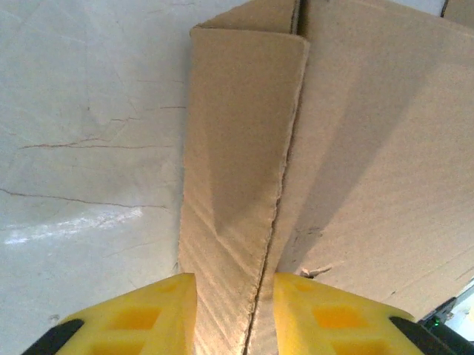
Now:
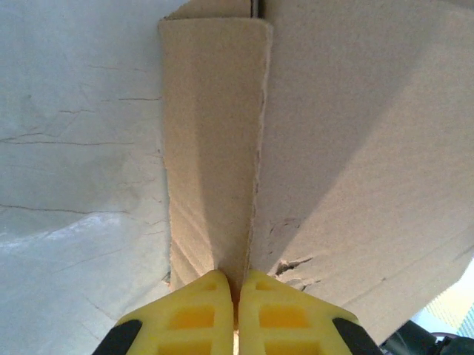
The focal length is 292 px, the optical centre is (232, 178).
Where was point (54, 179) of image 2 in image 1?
[106, 177]
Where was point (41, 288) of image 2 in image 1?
[93, 269]
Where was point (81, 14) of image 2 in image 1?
[131, 37]
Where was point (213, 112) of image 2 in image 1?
[242, 121]
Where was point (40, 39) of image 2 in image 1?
[98, 60]
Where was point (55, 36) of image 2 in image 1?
[110, 57]
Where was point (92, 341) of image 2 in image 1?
hidden
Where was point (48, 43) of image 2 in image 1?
[104, 63]
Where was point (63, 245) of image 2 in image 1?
[112, 234]
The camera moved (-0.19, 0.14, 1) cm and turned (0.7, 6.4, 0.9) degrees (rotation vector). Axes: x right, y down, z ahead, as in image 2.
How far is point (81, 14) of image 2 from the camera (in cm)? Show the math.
Match in image 1: (131, 37)
Lens distortion: small
With the camera's turn undone = (131, 37) rotated by (-0.7, -6.4, -0.9) degrees = (91, 37)
Parallax in y = 37 - 14 = 23 px
Pixels from centre = 37 - 178 = -141 px
Depth = (focal length * move down - pixels from centre * move ahead) / parallax = (292 * 0.14 - (-141) * 1) / 23 = (40.88 - (-141)) / 23 = 181.88 / 23 = 7.9 cm
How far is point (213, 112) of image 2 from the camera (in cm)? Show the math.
Match in image 1: (242, 121)
Lens distortion: small
With the camera's turn undone = (242, 121) rotated by (-0.7, -6.4, -0.9) degrees = (208, 125)
Parallax in y = 125 - 112 = 13 px
Pixels from centre = 125 - 178 = -53 px
Depth = (focal length * move down - pixels from centre * move ahead) / parallax = (292 * 0.14 - (-53) * 1) / 13 = (40.88 - (-53)) / 13 = 93.88 / 13 = 7.2 cm
